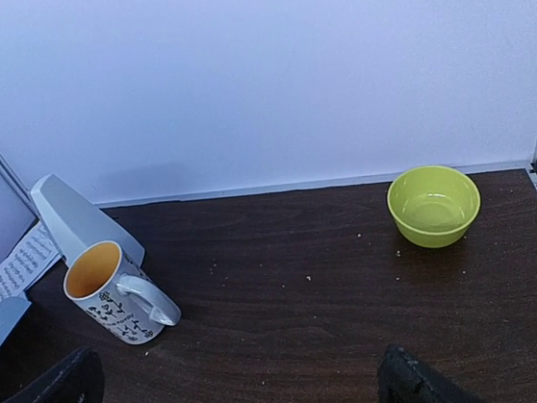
If the camera panned right, would the mug's distance from the centre of the view grow? Answer: Yes.
If a hand at the photo's centre reaches for the mug, does it go right or left? Answer: Left.
